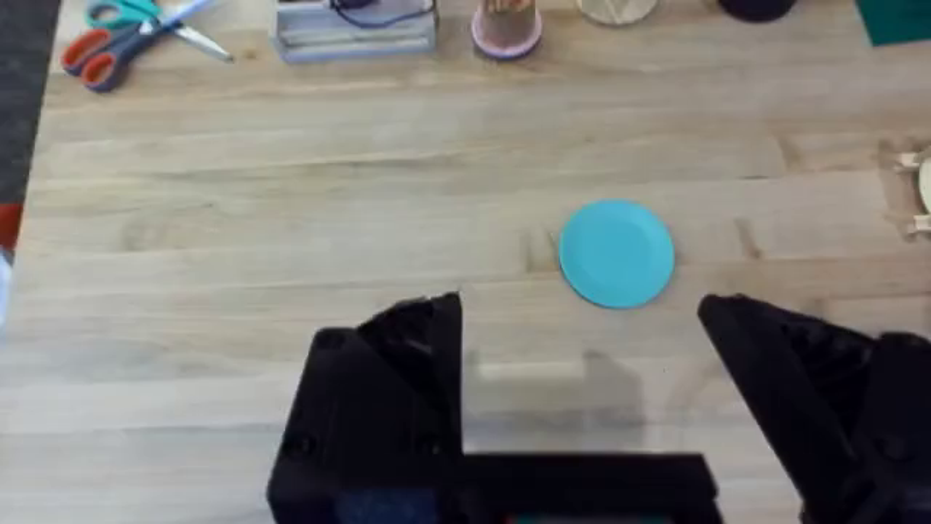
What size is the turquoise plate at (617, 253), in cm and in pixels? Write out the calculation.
True size ≈ 11.4 cm
Edges: (559, 253), (674, 253)
Apparent size = 674 − 559 = 115 px
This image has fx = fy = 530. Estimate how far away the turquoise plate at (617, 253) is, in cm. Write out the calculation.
Distance = focal length × true size / apparent size = 530 × 11.4 / 115 = 52.5 cm
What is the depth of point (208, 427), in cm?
51.9
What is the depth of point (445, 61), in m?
0.614
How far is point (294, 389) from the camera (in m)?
0.524
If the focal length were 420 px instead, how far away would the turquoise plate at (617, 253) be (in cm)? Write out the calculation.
Distance = focal length × true size / apparent size = 420 × 11.4 / 115 = 41.6 cm
